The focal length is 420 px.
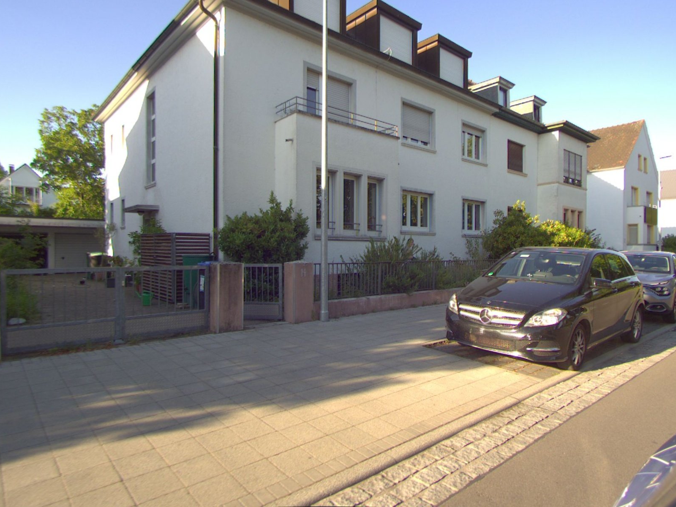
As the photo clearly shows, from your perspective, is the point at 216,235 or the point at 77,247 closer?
the point at 216,235

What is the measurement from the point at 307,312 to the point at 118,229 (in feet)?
43.3

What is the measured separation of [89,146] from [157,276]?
1062 inches

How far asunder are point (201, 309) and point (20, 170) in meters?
59.2

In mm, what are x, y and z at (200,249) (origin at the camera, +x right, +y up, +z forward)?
(-3771, 105, 11350)

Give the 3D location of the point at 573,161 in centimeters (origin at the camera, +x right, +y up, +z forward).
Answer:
(1236, 465, 2229)

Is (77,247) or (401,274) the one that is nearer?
(401,274)

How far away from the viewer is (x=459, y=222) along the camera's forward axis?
55.8 feet

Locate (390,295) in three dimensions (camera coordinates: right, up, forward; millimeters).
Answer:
(1210, -931, 9805)

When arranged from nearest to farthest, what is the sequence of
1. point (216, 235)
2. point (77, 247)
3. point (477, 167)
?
1. point (216, 235)
2. point (477, 167)
3. point (77, 247)

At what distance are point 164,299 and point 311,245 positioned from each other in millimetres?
4015

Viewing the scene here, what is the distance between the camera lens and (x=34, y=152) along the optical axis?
3172 cm

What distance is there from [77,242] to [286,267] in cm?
2026

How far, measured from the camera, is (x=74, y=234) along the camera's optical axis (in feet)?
75.6

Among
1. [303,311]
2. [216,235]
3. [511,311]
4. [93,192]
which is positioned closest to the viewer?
[511,311]

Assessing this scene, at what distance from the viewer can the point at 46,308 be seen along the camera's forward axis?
8926 millimetres

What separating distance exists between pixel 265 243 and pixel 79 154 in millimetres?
29653

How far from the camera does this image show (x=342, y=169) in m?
11.5

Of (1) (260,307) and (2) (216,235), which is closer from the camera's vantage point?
(1) (260,307)

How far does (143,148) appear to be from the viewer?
15.0 m

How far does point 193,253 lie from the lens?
1018cm

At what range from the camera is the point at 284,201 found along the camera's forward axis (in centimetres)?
1090

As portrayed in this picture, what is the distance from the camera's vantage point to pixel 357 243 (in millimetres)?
11925
